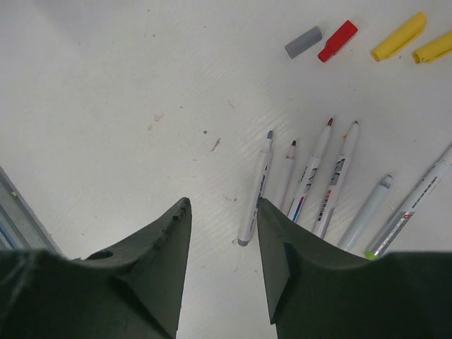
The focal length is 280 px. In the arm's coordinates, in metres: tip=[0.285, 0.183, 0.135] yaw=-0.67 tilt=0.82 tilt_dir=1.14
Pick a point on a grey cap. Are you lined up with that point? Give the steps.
Grey cap: pixel (308, 39)
Going straight down, the gripper lands at: (255, 179)
Gap right in the image: about 0.044 m
Gap up in the image: about 0.124 m
Image right, in the arm's axes = (cos(yaw), sin(yaw)) = (cos(-0.67), sin(-0.67)) = (0.784, -0.621)
Image up, in the arm's axes = (-sin(yaw), cos(yaw)) = (0.621, 0.784)
Move = gap right * image right + gap up * image up = 0.044 * (0.784, -0.621) + 0.124 * (0.621, 0.784) = (0.112, 0.070) m
New position = tip + move = (0.285, 0.183) + (0.112, 0.070) = (0.397, 0.253) m
Distance to move = sqrt(0.112^2 + 0.070^2) = 0.132 m
Lined up (within 0.02 m)? 0.132 >= 0.02, so no
